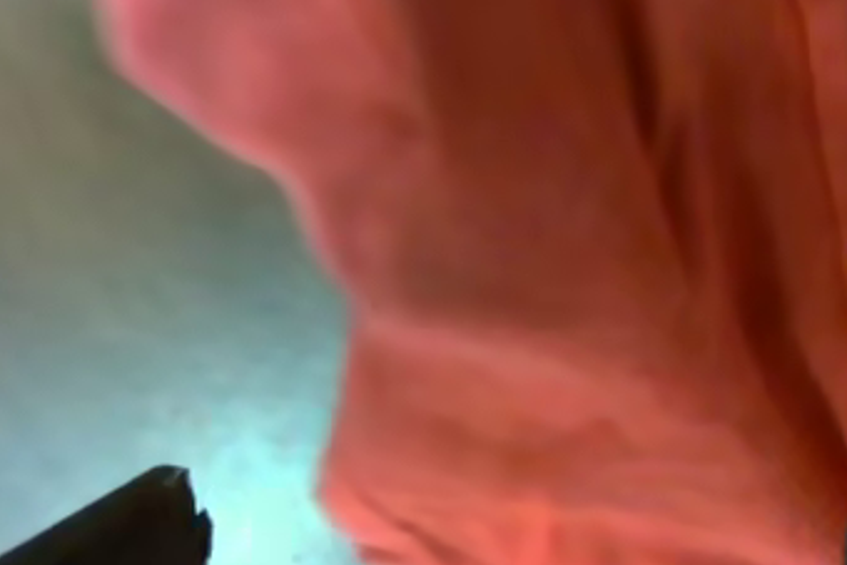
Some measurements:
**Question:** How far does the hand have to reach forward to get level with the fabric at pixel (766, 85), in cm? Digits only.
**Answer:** 5.1

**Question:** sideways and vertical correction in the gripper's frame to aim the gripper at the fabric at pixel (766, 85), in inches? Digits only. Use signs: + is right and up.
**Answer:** (+1.5, +1.5)

